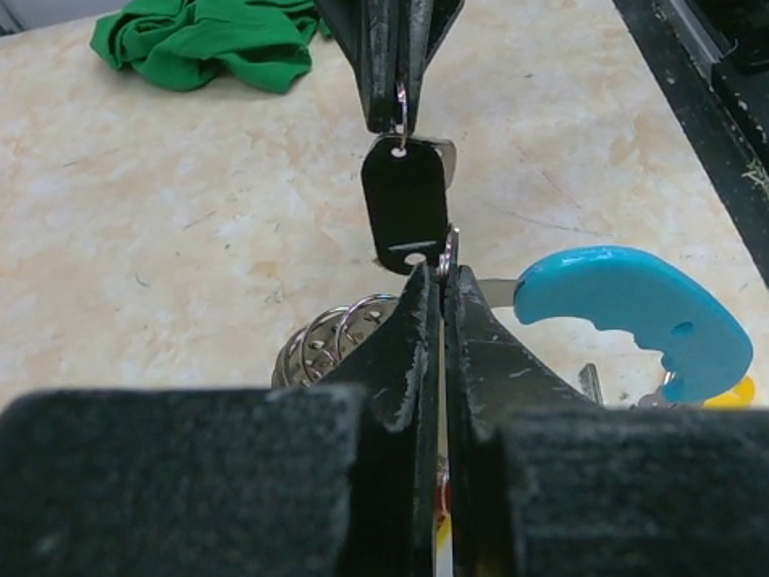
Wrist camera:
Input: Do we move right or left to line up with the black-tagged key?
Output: Left
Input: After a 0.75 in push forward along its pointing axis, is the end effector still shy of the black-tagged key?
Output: Yes
